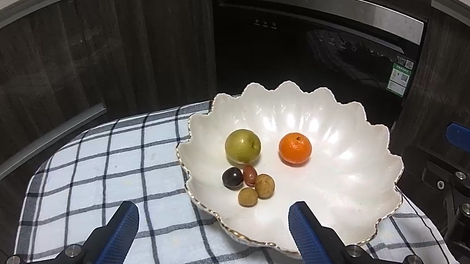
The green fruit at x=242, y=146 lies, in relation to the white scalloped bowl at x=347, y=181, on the left side of it in the image.
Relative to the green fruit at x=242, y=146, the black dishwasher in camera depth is farther.
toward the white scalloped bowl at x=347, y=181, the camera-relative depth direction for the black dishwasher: closer
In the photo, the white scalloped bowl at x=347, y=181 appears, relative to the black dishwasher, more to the right.
